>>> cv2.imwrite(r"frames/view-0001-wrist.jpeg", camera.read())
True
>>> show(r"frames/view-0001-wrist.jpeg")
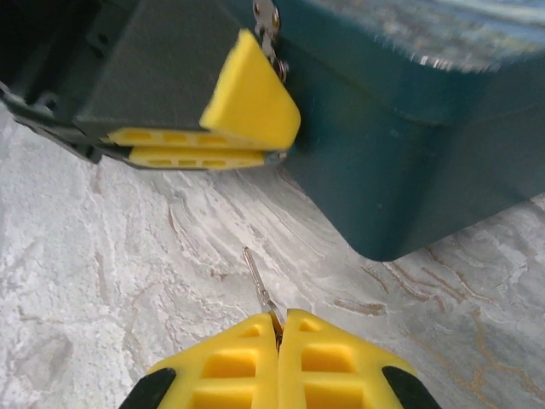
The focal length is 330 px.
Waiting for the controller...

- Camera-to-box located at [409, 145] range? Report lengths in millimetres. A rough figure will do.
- 89 millimeters.
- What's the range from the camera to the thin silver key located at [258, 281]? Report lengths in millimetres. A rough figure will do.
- 178 millimeters.
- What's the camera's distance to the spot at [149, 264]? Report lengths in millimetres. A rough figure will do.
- 213 millimeters.
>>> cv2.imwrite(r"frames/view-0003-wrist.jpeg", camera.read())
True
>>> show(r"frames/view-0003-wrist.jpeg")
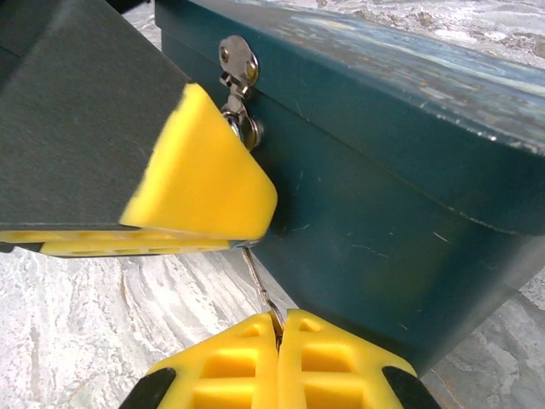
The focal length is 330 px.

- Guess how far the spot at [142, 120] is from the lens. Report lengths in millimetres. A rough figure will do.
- 72 millimeters.
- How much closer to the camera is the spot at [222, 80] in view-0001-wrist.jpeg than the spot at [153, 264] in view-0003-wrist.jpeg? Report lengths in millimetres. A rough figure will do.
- 104 millimeters.
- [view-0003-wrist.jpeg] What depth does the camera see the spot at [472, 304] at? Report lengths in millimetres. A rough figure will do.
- 73 millimeters.
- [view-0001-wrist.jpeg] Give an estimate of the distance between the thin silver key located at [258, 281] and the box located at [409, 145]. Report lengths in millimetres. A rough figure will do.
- 115 millimeters.
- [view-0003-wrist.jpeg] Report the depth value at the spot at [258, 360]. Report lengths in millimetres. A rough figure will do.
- 68 millimeters.
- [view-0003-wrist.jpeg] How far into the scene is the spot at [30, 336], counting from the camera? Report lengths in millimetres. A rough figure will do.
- 195 millimeters.
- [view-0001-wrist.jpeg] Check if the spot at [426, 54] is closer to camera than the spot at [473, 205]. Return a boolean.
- True
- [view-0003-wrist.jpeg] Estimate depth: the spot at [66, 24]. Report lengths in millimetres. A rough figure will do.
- 71 millimeters.
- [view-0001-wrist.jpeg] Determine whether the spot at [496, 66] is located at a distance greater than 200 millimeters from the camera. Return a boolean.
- False
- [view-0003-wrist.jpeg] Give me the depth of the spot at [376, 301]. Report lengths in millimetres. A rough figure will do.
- 84 millimeters.
